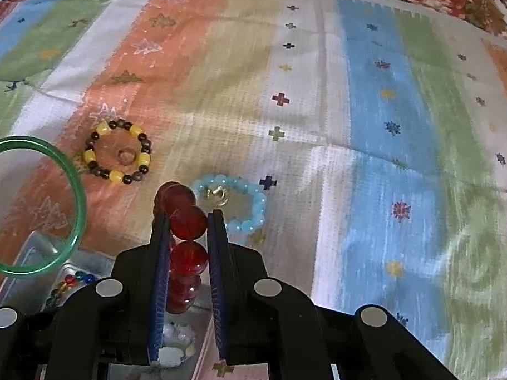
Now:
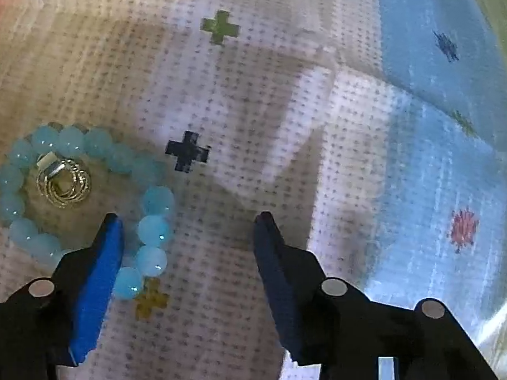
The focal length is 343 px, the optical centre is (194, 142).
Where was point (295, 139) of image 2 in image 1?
[310, 175]
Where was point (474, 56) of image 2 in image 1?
[412, 129]
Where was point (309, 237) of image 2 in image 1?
[319, 214]
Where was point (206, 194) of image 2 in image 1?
[277, 197]
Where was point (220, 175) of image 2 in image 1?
[282, 190]
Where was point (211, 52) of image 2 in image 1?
[273, 144]
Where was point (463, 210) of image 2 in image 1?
[399, 201]
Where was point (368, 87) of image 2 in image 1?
[341, 152]
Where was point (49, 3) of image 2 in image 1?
[195, 122]
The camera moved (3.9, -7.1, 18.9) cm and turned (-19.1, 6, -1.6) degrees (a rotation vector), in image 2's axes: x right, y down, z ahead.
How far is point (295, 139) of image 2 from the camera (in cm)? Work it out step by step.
Same point in image 1: (310, 175)
Lens distortion: too large to triangulate
Estimated depth ≈ 13.2 cm
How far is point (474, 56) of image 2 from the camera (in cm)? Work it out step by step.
Same point in image 1: (412, 129)
Lens distortion: too large to triangulate
Estimated depth ≈ 16.8 cm
